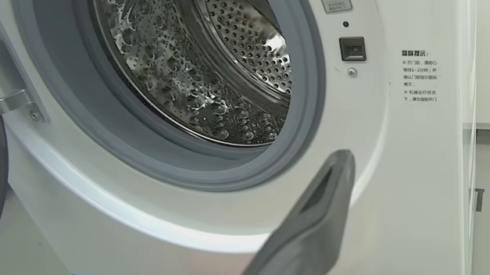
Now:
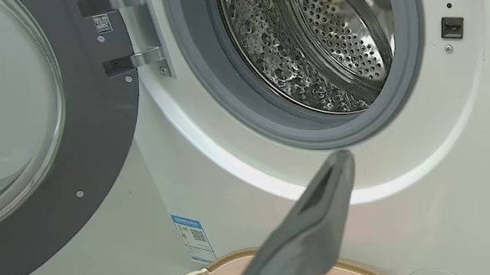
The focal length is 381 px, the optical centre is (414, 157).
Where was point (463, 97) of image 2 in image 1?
[375, 124]
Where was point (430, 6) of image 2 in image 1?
[325, 26]
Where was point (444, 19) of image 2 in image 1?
[342, 40]
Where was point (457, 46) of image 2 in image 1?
[361, 69]
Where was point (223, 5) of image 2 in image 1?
[104, 33]
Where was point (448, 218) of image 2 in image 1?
[379, 255]
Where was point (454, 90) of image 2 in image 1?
[365, 117]
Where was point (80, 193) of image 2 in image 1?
out of view
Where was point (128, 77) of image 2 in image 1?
out of view
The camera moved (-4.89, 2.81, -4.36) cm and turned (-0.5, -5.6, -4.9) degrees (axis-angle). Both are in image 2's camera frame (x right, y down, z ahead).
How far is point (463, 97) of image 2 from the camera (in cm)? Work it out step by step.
In image 1: (375, 124)
Lens distortion: small
Without the rotation = (375, 124) rotated by (0.5, 5.6, 4.9) degrees = (415, 119)
Disparity in x = 415 − 463 = -48 px
Pixels from centre = 415 − 414 = 1 px
Depth = (focal length × move right − pixels from centre × move ahead) / disparity = (381 × (-4.89) − 1 × (-4.36)) / (-48) = (-1863.09 − (-4.36)) / (-48) = -1858.73 / (-48) = 38.7 cm
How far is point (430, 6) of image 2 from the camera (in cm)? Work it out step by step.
In image 1: (325, 26)
Lens distortion: small
Without the rotation = (325, 26) rotated by (0.5, 5.6, 4.9) degrees = (375, 19)
Disparity in x = 375 − 430 = -55 px
Pixels from centre = 375 − 414 = -39 px
Depth = (focal length × move right − pixels from centre × move ahead) / disparity = (381 × (-4.89) − (-39) × (-4.36)) / (-55) = (-1863.09 − 170.04) / (-55) = -2033.13 / (-55) = 37.0 cm
